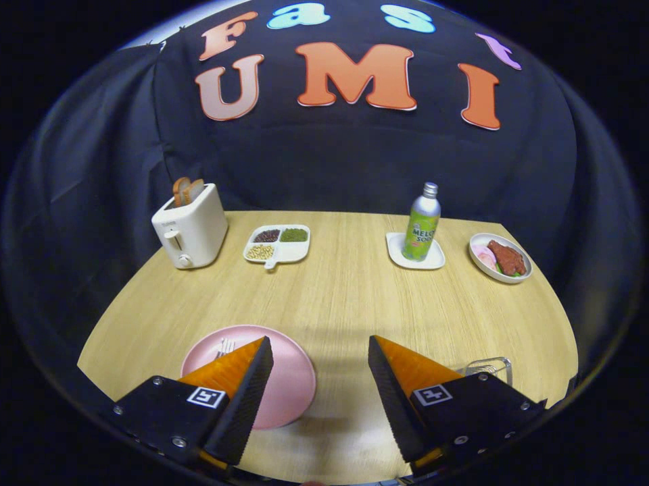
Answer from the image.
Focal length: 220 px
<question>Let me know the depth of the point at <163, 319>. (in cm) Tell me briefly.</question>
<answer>It's roughly 34.2 centimetres from the lens.</answer>
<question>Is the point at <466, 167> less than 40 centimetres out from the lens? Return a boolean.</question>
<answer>False</answer>
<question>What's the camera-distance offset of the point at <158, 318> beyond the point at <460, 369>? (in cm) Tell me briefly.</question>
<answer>About 11.1 centimetres.</answer>
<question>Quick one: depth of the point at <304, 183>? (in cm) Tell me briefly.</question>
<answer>Around 75.0 centimetres.</answer>
